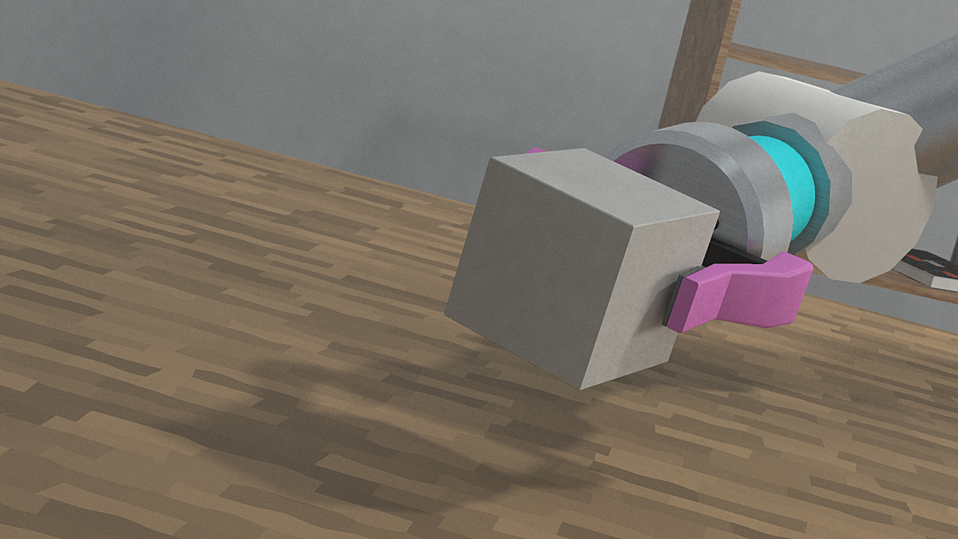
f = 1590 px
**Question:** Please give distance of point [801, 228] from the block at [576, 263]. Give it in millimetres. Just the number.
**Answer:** 213

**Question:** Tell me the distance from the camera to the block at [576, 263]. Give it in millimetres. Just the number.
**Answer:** 504

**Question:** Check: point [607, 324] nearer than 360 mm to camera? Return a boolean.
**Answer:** False

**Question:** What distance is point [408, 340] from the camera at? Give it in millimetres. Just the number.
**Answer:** 707

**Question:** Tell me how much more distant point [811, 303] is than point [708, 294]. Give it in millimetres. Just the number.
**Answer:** 490

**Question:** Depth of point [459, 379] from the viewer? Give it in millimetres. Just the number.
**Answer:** 667

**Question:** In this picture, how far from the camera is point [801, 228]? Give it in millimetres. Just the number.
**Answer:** 687

